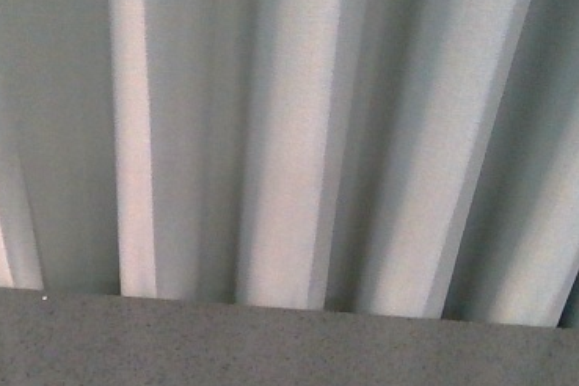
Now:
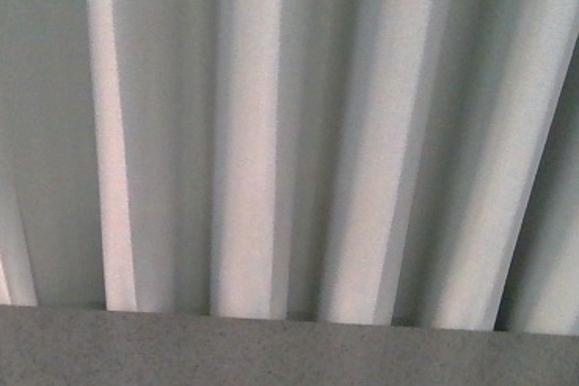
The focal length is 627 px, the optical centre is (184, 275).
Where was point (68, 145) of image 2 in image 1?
[81, 107]
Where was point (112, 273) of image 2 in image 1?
[129, 256]
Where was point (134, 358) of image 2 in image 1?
[155, 354]
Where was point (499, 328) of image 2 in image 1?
[565, 325]
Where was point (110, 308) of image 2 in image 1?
[126, 293]
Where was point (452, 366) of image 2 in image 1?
[516, 370]
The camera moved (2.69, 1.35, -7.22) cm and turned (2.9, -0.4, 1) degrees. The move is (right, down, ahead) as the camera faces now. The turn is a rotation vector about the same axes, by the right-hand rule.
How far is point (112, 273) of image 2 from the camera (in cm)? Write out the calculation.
In image 1: (129, 256)
Lens distortion: small
Corrected for the turn = (129, 256) rotated by (-2.9, 0.4, -1) degrees = (133, 289)
Parallax in x = 133 - 112 = 21 px
Pixels from centre = 133 - 184 = -51 px
Depth = (focal length * move right - pixels from centre * move ahead) / parallax = (627 * 2.69 - (-51) * (-7.22)) / 21 = (1686.63 - 368.22) / 21 = 1318.41 / 21 = 62.8 cm
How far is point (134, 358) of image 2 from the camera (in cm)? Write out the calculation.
In image 1: (155, 354)
Lens distortion: small
Corrected for the turn = (155, 354) rotated by (-2.9, 0.4, -1) degrees = (161, 387)
Parallax in y = 387 - 358 = 29 px
Pixels from centre = 387 - 275 = 112 px
Depth = (focal length * move down - pixels from centre * move ahead) / parallax = (627 * 1.35 - 112 * (-7.22)) / 29 = (846.45 - (-808.64)) / 29 = 1655.09 / 29 = 57.1 cm
